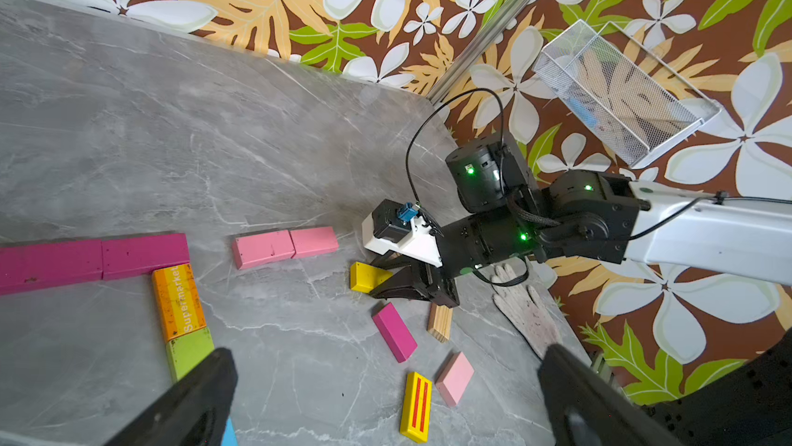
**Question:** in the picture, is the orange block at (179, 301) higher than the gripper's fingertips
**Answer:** yes

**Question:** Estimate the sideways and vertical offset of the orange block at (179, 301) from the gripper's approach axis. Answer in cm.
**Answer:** left 17.6 / down 11.3

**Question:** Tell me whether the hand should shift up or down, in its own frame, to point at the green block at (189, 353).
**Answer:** down

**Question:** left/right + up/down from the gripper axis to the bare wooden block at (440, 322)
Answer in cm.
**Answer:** right 7.6 / down 26.8

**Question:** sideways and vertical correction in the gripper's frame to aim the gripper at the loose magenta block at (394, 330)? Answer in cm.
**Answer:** right 1.0 / down 23.1

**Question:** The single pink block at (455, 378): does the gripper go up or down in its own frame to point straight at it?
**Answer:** down

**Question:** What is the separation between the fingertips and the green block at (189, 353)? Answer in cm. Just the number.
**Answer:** 23.4

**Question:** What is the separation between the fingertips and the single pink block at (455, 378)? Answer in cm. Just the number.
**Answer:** 36.6

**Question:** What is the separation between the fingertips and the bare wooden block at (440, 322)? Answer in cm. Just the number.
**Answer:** 37.4

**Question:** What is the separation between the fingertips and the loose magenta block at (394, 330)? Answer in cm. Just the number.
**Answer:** 30.9

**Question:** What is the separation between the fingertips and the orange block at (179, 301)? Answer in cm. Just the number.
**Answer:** 24.9

